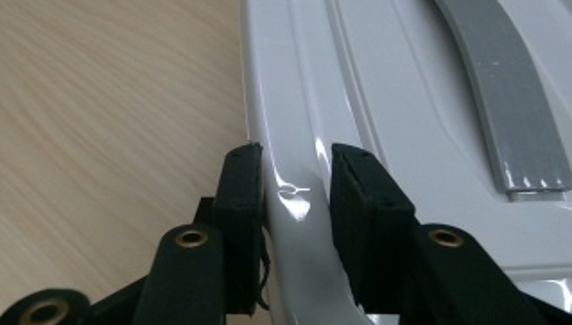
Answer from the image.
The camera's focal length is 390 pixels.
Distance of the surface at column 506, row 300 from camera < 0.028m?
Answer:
no
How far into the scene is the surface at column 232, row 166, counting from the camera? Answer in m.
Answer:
Somewhere near 0.093m.
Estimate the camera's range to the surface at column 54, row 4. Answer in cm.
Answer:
29.9cm, roughly.
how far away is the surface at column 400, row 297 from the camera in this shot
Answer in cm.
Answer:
Somewhere near 7.9cm.
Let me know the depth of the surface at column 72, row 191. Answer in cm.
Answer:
Roughly 22.7cm.
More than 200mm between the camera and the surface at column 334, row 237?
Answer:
no
